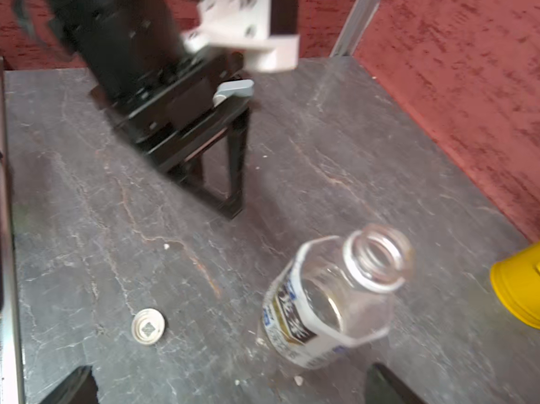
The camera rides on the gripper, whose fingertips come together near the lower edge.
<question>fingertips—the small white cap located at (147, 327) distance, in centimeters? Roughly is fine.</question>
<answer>24</answer>
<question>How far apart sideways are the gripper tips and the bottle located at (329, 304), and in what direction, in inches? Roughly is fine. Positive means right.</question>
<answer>2</answer>
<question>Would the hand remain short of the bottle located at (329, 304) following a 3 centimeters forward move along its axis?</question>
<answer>yes</answer>
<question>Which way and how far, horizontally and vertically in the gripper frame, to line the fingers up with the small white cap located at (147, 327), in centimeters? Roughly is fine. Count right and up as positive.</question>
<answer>-8, -15</answer>
